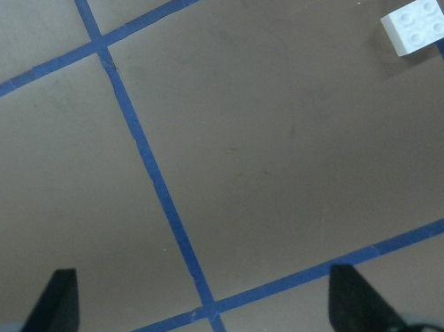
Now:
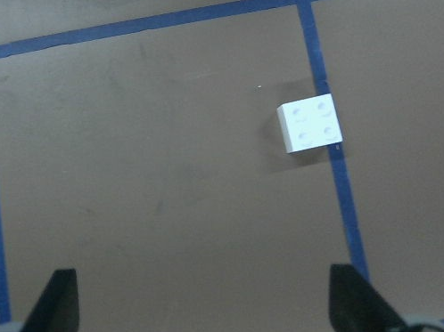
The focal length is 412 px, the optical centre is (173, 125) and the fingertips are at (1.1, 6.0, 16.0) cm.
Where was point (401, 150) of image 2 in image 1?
out of view
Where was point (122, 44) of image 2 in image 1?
out of view
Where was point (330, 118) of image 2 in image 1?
[437, 15]
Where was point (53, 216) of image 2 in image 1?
[203, 161]
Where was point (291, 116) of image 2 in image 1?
[400, 22]
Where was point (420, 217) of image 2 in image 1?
out of view
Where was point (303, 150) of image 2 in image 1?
[417, 50]
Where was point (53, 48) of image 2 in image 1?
[163, 19]
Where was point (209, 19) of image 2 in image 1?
out of view
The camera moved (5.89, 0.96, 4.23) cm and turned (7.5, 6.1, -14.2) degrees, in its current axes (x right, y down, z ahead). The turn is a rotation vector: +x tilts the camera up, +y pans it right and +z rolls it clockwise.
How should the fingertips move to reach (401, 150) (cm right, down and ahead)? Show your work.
In image 1: out of view, so can't triangulate
Estimated depth ≈ 28.2 cm
Right of the camera = (x - centre x) × depth / focal length = (401 - 173) × 28.2 / 412 = 15.6 cm
Down from the camera = (y - centre y) × depth / focal length = (150 - 125) × 28.2 / 412 = 1.7 cm
From the fingertips = (right, down, depth) - fingertips = (15.6, 1.7, 28.2) - (1.1, 6.0, 16.0) = (14.5, -4.3, 12.2) cm
Between the fingers? no
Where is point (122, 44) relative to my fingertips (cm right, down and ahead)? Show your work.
In image 1: out of view, so can't triangulate
Estimated depth ≈ 29.8 cm
Right of the camera = (x - centre x) × depth / focal length = (122 - 173) × 29.8 / 412 = -3.7 cm
Down from the camera = (y - centre y) × depth / focal length = (44 - 125) × 29.8 / 412 = -5.9 cm
From the fingertips = (right, down, depth) - fingertips = (-3.7, -5.9, 29.8) - (1.1, 6.0, 16.0) = (-4.8, -11.9, 13.8) cm
Between the fingers? no
